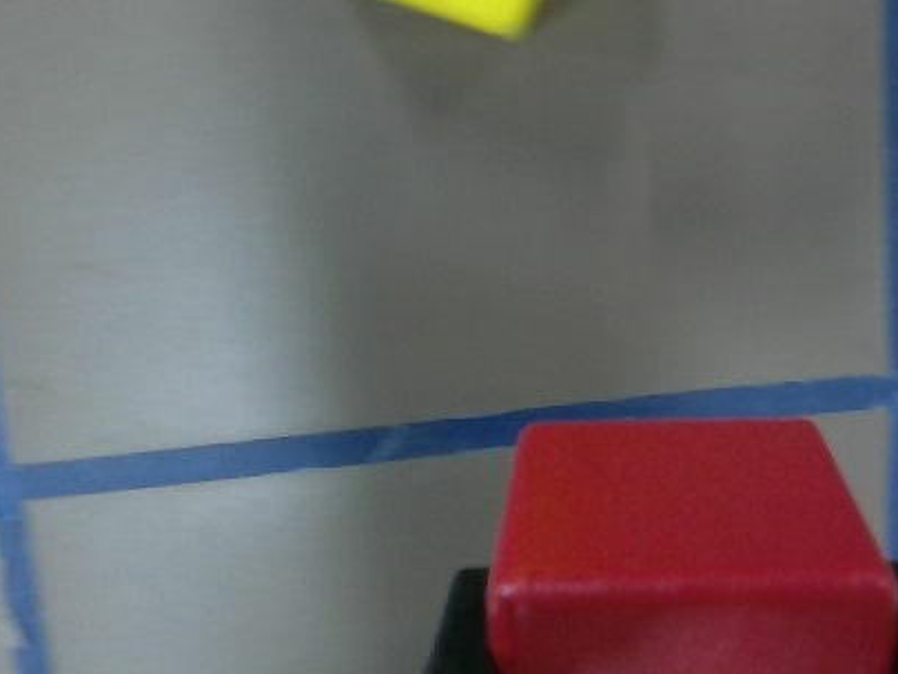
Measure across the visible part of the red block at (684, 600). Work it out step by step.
Physical size ~ 5.2 cm
Endpoints: (488, 600), (896, 600)
Apparent size = 896 - 488 = 408 px
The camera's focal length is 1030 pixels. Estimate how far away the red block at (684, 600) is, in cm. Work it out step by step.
Depth = focal length * physical size / apparent size = 1030 * 5.2 / 408 = 13.1 cm
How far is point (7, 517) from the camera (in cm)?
27.6
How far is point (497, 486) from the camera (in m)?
0.28
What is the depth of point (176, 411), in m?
0.27
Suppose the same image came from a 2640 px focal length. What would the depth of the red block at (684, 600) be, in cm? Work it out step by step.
Depth = focal length * physical size / apparent size = 2640 * 5.2 / 408 = 33.6 cm
